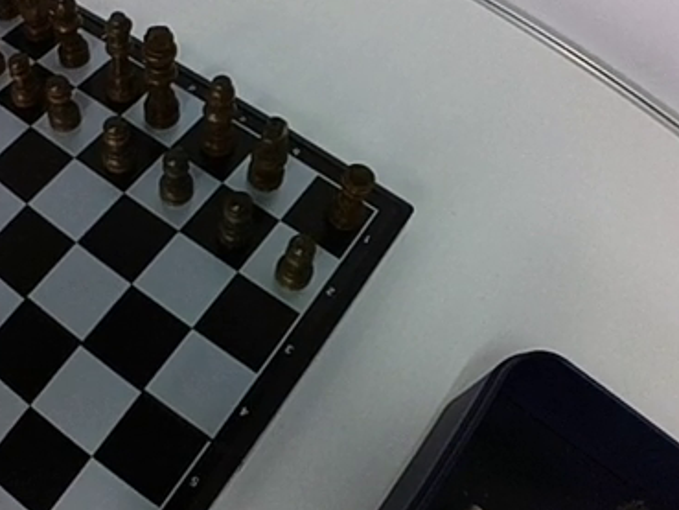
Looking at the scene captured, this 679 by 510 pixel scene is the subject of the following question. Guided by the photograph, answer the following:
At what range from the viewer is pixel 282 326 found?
0.837ft

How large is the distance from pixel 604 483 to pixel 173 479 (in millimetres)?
189

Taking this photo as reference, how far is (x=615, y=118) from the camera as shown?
0.384 meters

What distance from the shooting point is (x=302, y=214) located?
28.2 centimetres

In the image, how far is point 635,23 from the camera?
0.403 meters

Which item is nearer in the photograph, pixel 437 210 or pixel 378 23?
pixel 437 210

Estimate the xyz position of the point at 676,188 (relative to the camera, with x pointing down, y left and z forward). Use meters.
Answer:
(-0.042, -0.216, 0.366)

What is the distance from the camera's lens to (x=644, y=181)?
0.362 meters

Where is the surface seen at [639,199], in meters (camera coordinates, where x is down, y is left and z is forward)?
(-0.033, -0.181, 0.353)

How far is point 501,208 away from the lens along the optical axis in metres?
0.327

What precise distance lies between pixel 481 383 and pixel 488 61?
235 mm

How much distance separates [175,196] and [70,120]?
0.221 ft

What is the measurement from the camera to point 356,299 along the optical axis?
28.5 centimetres

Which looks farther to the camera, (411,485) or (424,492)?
(411,485)

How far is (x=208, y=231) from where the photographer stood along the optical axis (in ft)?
0.880

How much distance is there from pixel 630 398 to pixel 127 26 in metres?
0.297

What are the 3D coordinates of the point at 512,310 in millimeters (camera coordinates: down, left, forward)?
(27, -84, 299)

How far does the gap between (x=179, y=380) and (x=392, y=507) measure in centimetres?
9.4

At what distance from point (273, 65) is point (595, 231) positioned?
203mm

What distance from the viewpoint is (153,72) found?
0.261 m

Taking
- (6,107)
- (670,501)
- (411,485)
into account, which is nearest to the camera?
(411,485)

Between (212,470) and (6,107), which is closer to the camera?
(212,470)

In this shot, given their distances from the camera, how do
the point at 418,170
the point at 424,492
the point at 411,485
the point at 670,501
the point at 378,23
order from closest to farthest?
1. the point at 424,492
2. the point at 411,485
3. the point at 670,501
4. the point at 418,170
5. the point at 378,23
